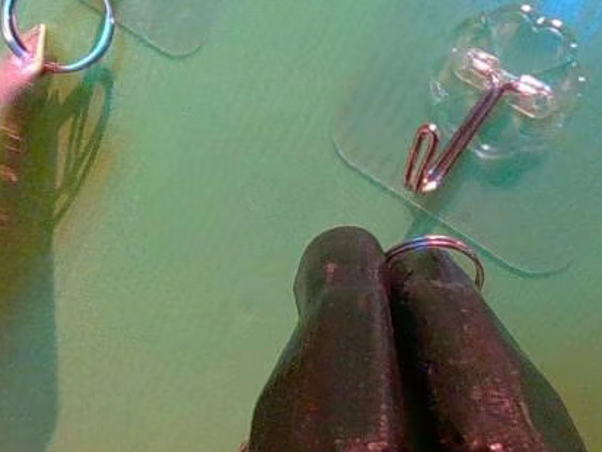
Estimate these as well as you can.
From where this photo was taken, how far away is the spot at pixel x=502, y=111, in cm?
~11.8 centimeters.
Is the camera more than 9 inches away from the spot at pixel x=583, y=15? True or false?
False.
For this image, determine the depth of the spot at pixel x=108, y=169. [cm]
~16.6 centimeters.
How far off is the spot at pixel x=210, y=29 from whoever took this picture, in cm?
~14.7 centimeters.
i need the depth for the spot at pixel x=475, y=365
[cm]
~6.4 centimeters.
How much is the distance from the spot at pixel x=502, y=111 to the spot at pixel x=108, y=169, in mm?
~106 millimeters.
